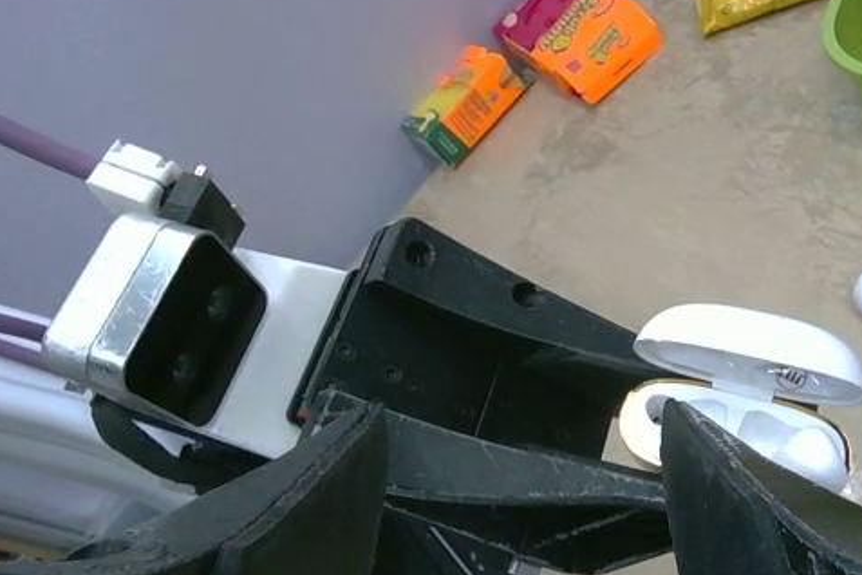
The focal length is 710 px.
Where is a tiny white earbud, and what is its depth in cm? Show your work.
Location: (808, 454)
Edges: (788, 440), (846, 470)
Size in pixels = √((846 − 788)² + (470 − 440)²) = 65 px
Real size ≈ 1.4 cm
Depth = focal length × real size ÷ size in pixels = 710 × 1.4 ÷ 65 = 15.3 cm
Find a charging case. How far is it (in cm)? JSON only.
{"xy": [756, 369], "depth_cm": 16.4}
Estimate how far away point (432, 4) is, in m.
0.721
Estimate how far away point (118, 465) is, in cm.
38.6
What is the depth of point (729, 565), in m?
0.096
